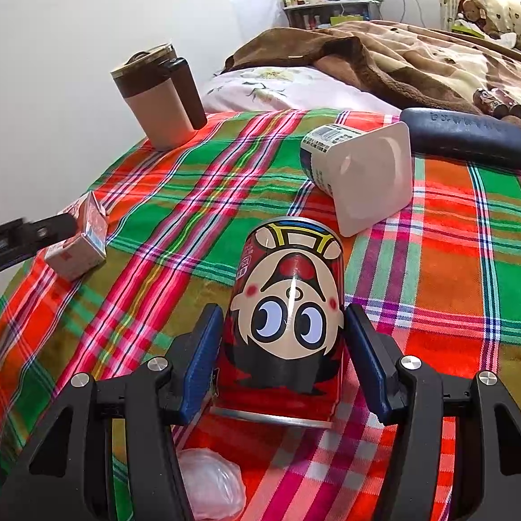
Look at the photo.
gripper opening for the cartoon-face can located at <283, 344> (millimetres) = 46
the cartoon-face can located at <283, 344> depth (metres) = 0.090
